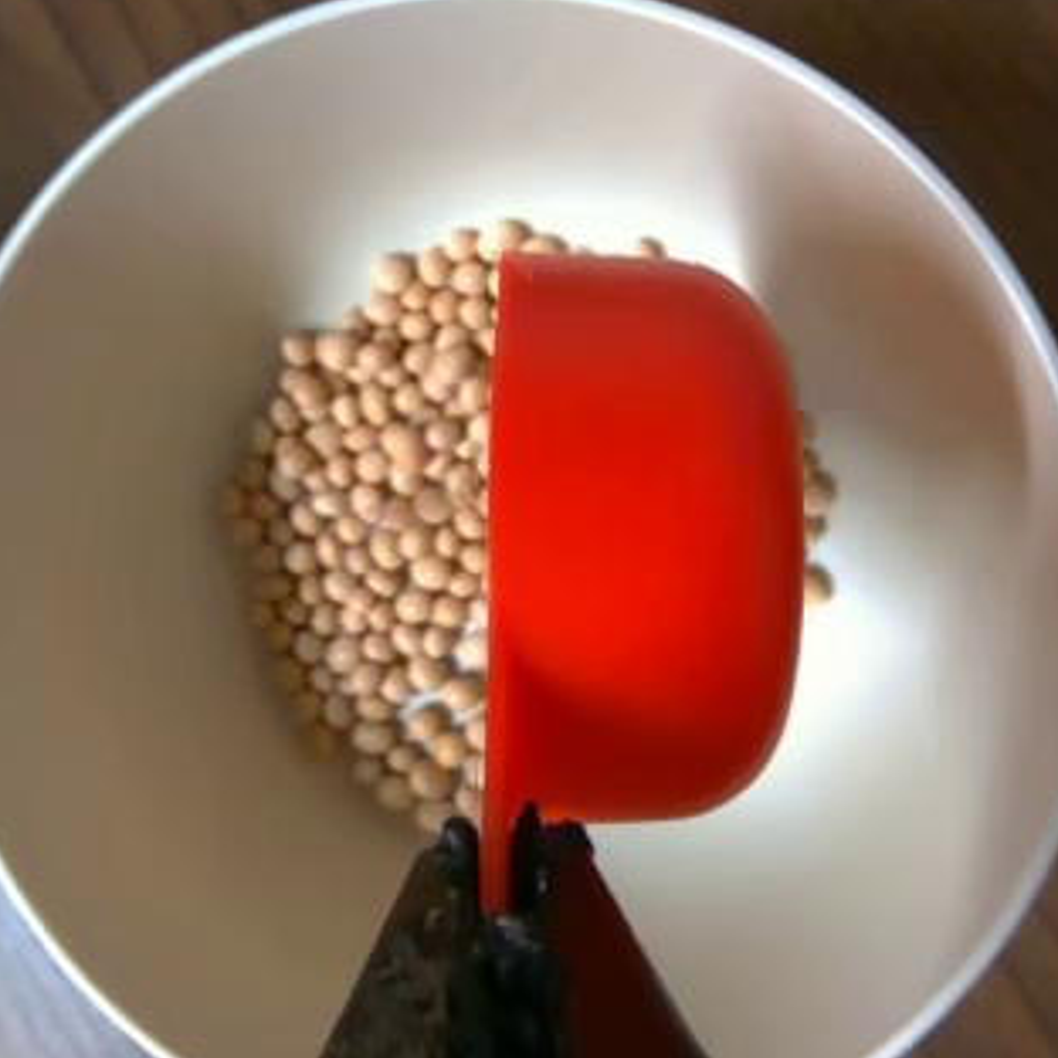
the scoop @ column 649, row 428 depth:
3.9 inches
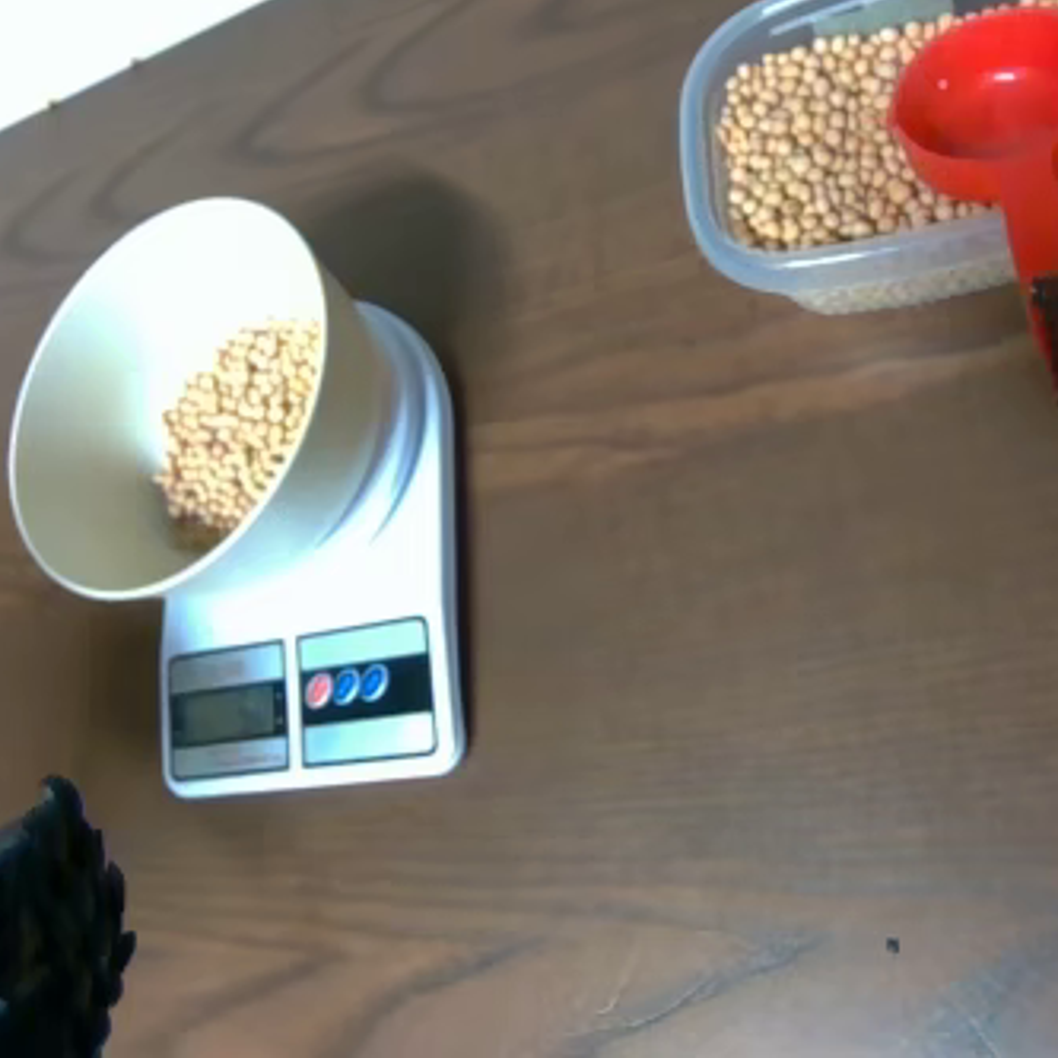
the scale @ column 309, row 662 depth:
17.1 inches
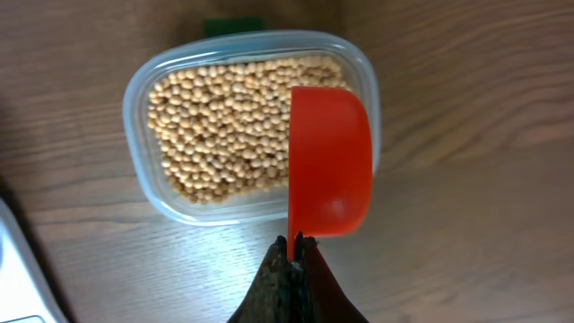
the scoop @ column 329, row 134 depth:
3.9 inches
